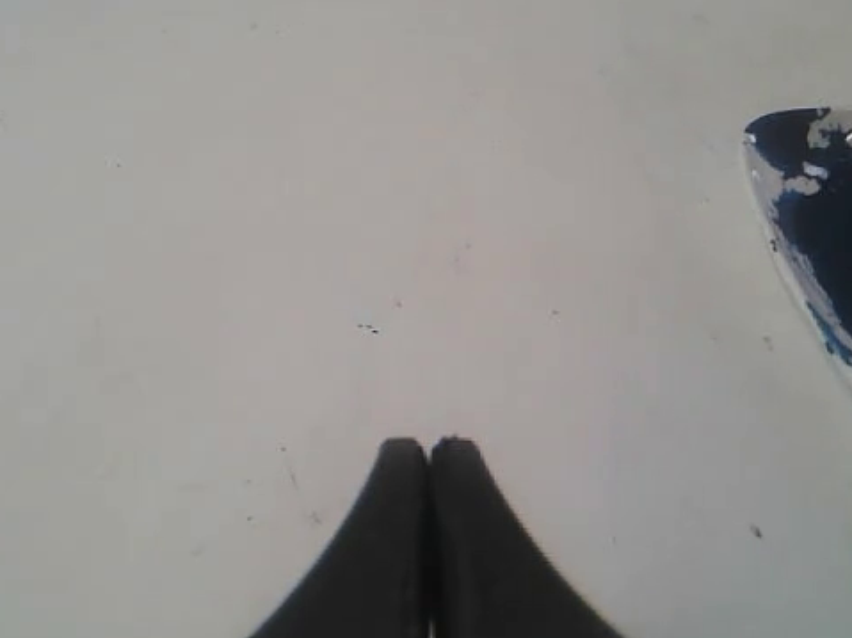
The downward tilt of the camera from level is 46°.
